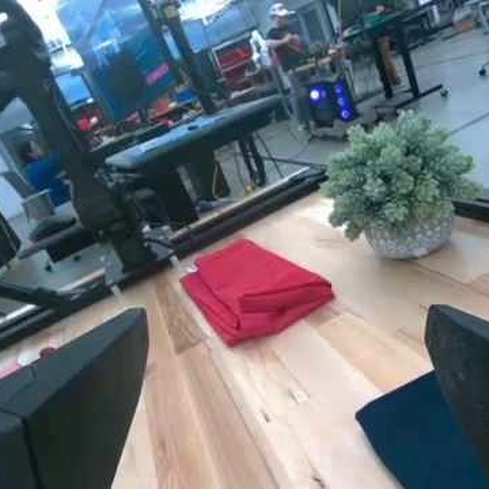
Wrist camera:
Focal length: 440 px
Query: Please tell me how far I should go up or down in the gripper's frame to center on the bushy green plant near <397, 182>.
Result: 3.1 centimetres down.
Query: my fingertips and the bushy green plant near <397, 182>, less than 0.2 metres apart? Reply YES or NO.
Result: NO.
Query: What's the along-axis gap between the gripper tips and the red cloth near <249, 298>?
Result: About 31.9 centimetres.
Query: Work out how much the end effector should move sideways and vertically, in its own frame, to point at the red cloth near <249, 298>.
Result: 0.7 centimetres left, 15.8 centimetres down.
